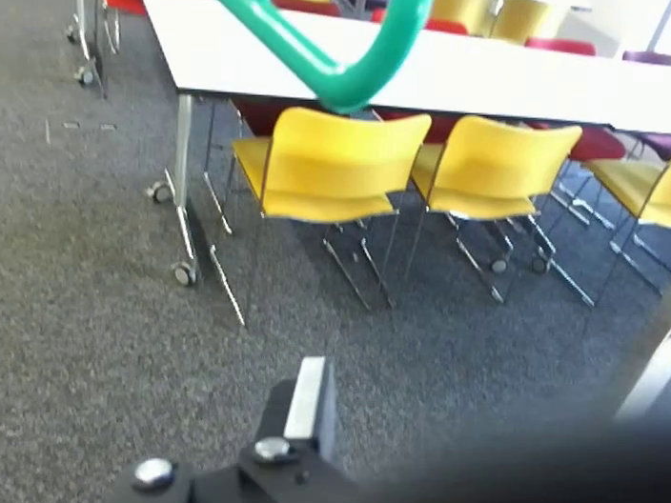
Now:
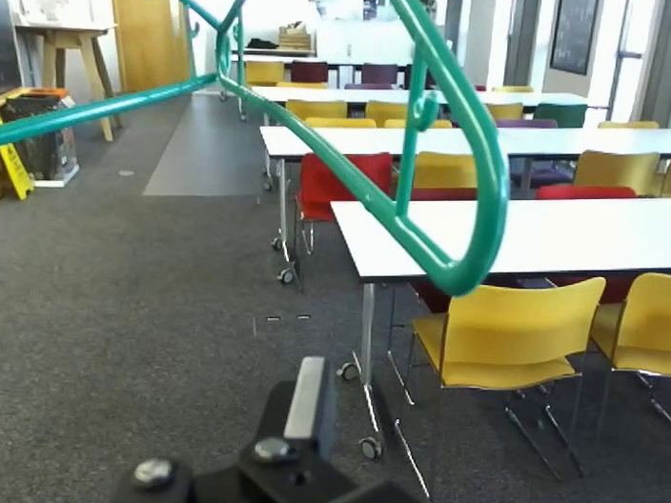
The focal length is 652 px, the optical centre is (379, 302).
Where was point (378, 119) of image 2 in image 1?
out of view
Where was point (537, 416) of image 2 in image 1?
[352, 250]
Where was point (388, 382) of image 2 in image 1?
[204, 207]
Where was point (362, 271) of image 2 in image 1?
[178, 81]
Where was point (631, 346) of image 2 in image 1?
[446, 187]
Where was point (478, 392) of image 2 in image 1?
[298, 224]
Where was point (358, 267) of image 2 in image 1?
[173, 75]
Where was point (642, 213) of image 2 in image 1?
[472, 55]
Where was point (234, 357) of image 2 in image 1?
[24, 166]
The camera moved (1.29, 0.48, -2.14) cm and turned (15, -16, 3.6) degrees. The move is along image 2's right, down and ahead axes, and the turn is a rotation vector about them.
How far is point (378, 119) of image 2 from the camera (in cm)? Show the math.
In image 1: out of view, so can't triangulate
Depth by eye ~ 451.4 cm
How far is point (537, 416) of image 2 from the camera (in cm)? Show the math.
In image 1: (352, 250)
Lens distortion: small
Without the rotation = (352, 250) rotated by (-15, 16, -3.6) degrees = (541, 420)
Parallax in x = 541 - 537 = 4 px, too small to triangulate
Depth by eye ~ 256.9 cm
